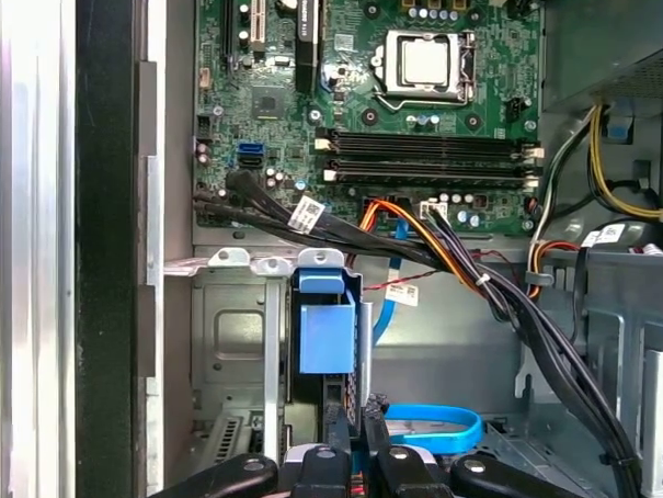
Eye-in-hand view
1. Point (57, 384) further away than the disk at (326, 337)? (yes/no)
Yes
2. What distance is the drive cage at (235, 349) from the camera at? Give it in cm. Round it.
31 cm
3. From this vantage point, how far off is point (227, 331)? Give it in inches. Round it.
12 in
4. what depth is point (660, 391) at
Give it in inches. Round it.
7 in
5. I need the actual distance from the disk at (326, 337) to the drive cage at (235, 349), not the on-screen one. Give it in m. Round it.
0.17 m
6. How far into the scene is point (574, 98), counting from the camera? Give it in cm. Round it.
30 cm
